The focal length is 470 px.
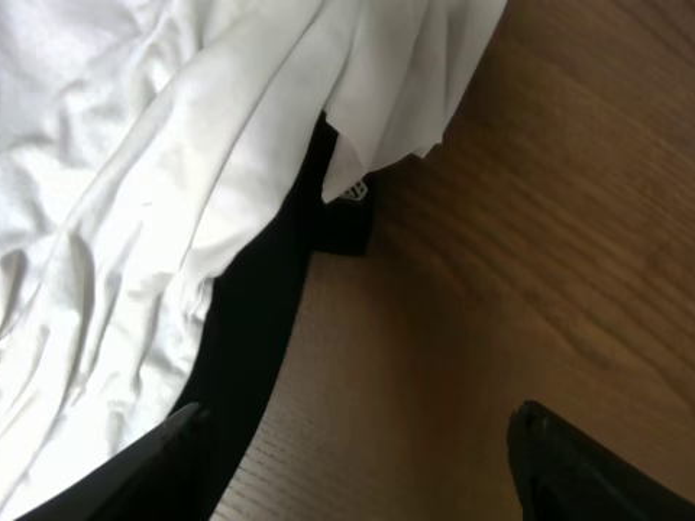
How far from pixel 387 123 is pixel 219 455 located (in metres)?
0.18

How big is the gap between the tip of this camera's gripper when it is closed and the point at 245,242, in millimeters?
148

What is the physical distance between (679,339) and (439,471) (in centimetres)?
16.6

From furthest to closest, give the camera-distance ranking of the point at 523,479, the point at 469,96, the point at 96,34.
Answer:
the point at 469,96, the point at 96,34, the point at 523,479

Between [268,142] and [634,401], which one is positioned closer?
[268,142]

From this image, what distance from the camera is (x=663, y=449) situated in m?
0.27

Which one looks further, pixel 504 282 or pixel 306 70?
pixel 504 282

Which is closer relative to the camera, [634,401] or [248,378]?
[248,378]

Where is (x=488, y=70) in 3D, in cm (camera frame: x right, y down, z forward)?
(8.0, -10.8, 26.3)

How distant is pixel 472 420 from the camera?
259 mm

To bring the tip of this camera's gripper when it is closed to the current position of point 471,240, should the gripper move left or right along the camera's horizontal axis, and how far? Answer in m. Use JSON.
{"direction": "right", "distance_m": 0.066}

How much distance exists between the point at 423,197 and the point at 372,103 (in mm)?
60

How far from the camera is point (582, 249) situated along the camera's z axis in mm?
268

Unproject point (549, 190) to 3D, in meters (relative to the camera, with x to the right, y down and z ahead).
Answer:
(0.116, -0.040, 0.266)

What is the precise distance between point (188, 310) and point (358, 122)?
12.2cm

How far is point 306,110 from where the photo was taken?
0.22 metres

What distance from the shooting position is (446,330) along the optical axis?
257mm

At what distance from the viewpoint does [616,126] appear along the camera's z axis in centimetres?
27.2

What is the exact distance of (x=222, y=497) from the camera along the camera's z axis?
0.24m

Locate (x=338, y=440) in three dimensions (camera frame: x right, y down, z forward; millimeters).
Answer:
(-5, 96, 250)

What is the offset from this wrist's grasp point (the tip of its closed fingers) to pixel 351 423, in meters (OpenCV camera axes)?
(-0.001, 0.053, 0.156)

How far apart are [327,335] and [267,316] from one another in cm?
3.4

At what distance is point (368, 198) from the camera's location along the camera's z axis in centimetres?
24.5

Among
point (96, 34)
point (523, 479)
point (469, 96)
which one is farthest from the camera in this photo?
point (469, 96)

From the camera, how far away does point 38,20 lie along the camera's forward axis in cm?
20.5

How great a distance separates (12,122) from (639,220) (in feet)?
1.06

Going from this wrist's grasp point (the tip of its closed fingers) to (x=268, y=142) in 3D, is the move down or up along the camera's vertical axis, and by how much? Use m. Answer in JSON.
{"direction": "up", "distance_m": 0.089}
